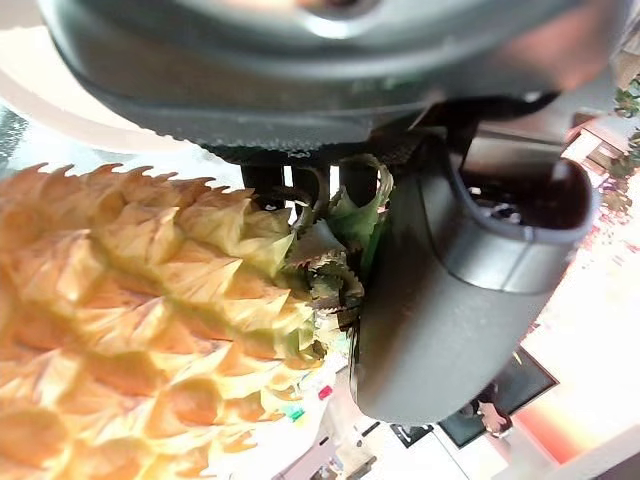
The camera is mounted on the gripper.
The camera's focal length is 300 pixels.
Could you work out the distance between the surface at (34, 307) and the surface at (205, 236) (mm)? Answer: Roughly 41 millimetres.
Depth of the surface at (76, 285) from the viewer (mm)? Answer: Roughly 74 millimetres.
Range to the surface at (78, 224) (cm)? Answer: Roughly 8.6 centimetres.
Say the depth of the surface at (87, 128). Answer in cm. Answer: Roughly 21.6 centimetres.
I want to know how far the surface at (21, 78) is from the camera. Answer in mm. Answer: Roughly 173 millimetres.
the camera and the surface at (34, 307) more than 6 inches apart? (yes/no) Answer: No.
